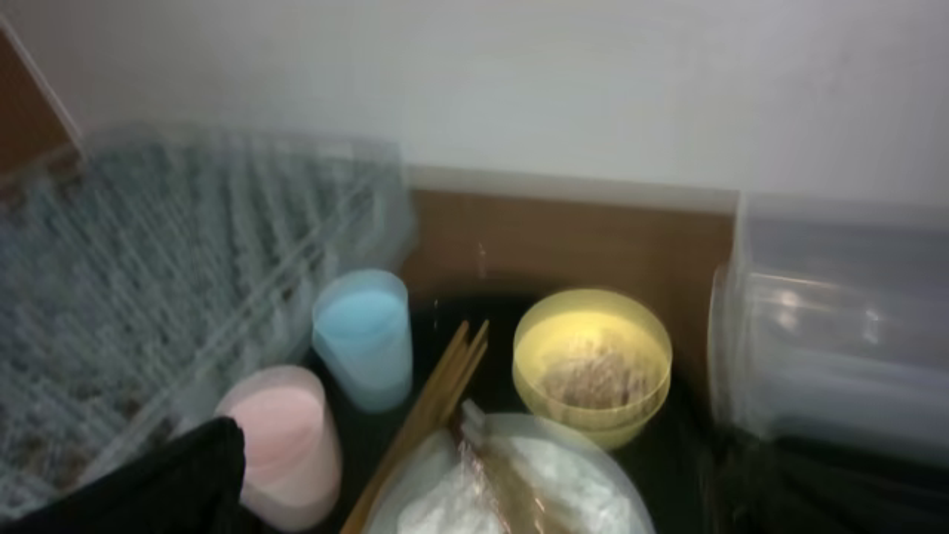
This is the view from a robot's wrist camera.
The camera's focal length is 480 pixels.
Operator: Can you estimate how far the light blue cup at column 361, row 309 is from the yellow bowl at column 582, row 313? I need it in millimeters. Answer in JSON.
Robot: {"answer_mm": 194}
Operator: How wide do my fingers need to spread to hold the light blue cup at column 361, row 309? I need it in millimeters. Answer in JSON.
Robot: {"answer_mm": 74}
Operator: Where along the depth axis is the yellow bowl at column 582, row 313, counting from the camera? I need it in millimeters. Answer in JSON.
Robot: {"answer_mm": 426}
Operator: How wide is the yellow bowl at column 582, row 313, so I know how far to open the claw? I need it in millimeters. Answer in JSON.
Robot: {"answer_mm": 124}
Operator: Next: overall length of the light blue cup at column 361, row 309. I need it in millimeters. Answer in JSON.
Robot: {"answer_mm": 118}
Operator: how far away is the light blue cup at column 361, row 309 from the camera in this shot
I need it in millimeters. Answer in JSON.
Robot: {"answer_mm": 418}
